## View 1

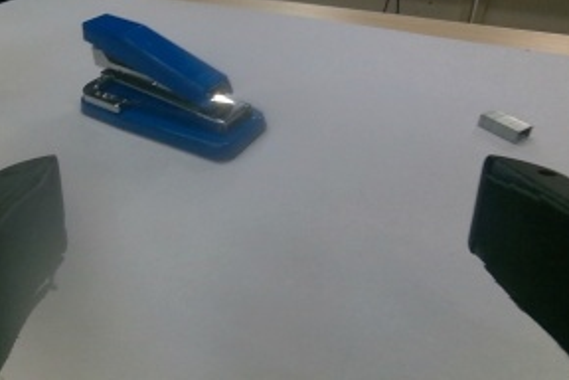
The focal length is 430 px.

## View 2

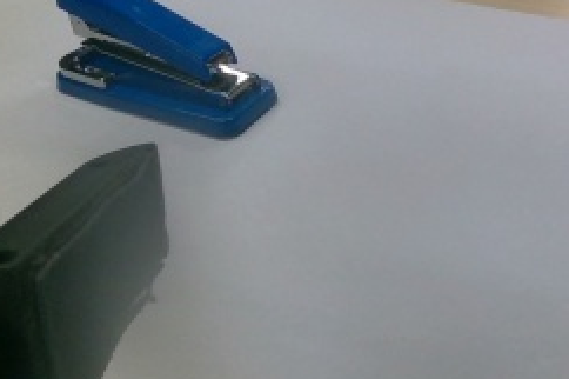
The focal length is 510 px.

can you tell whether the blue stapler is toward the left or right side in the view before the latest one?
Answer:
left
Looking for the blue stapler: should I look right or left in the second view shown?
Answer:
left
